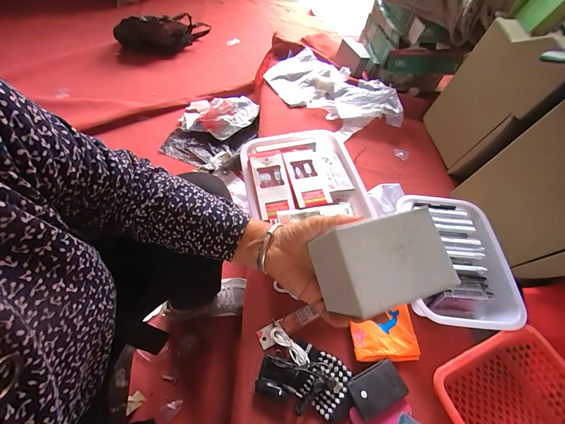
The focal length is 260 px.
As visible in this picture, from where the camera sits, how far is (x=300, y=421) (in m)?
0.439

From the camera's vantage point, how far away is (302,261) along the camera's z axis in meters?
0.291

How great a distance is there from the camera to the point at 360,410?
17.62 inches

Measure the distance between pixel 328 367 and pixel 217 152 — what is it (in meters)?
0.783

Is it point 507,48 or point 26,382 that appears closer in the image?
point 26,382

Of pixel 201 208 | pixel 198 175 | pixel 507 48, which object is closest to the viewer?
pixel 201 208

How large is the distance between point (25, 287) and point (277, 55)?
1165 millimetres

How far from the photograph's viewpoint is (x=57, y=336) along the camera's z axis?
20.7cm

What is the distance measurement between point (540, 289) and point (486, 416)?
263 millimetres

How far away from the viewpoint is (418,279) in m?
0.209

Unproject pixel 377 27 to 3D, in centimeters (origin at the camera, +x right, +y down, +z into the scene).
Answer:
(39.2, -75.8, 108.0)

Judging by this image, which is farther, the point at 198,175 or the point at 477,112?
the point at 477,112

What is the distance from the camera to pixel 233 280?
0.715m

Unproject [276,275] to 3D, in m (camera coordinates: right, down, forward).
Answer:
(-0.007, 0.070, 0.292)

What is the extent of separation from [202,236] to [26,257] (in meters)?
0.148

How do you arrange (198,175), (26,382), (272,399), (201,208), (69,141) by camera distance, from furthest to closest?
(272,399) > (198,175) > (201,208) > (69,141) > (26,382)

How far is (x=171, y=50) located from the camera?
1.238 metres

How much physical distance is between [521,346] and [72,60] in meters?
2.241

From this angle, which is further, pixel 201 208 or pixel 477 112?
pixel 477 112

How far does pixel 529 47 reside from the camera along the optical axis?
0.591 metres

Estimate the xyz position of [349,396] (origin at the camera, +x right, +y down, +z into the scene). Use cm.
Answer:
(12.0, 32.9, 46.9)

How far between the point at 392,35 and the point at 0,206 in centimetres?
123.2

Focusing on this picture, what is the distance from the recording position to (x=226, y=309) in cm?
65.8
